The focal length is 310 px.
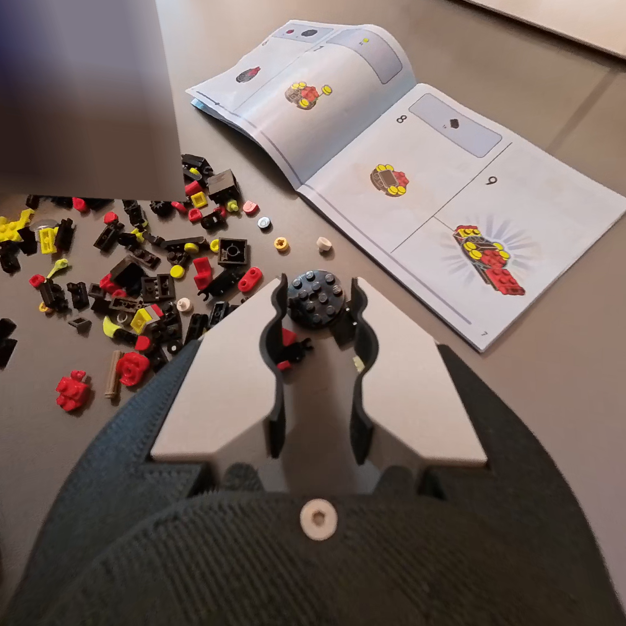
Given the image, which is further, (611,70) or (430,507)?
(611,70)

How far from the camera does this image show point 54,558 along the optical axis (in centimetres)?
5.0

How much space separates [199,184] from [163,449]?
0.178 meters

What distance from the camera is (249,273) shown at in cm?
17.1

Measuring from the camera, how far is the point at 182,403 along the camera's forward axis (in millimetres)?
75

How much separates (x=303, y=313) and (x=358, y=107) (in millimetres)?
129

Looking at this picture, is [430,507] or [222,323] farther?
[222,323]

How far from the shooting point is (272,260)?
0.177m

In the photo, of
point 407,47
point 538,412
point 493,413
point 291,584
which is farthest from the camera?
point 407,47

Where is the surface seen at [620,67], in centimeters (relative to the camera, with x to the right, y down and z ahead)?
(17.2, -13.8, 16.5)

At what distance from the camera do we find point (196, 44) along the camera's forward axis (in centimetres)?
24.9

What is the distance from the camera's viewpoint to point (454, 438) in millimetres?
66

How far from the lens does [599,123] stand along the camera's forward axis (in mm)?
159

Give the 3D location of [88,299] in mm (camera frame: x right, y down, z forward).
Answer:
(-139, -9, 194)

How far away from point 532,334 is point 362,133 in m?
0.146

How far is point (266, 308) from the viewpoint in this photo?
10.9 centimetres

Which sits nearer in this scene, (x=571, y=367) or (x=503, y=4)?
(x=571, y=367)

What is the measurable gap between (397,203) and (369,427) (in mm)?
134

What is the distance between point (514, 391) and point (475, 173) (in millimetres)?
114

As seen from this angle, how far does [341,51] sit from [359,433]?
21.5 cm

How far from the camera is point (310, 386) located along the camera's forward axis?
152 mm

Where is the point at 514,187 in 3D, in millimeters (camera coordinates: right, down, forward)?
(105, -65, 156)

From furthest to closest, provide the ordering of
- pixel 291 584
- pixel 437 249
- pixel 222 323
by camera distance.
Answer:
pixel 437 249 → pixel 222 323 → pixel 291 584
